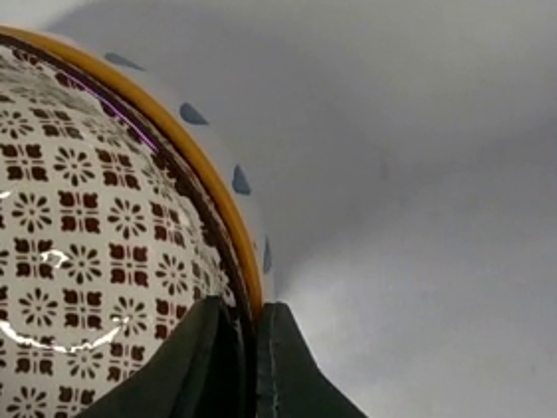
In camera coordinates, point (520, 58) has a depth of 18 cm.
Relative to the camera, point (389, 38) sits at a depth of 18 cm.
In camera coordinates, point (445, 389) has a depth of 20 cm.
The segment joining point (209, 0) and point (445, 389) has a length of 11 cm.
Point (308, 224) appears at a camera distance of 20 cm.
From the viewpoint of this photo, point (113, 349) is 18 cm away.
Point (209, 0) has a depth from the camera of 19 cm.
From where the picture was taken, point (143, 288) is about 18 cm away.
